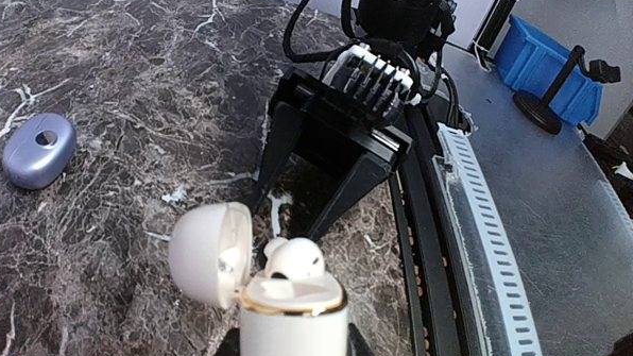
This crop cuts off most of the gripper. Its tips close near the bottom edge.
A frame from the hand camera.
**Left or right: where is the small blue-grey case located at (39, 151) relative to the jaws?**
Left

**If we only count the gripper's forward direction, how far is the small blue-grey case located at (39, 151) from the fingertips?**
0.122 m

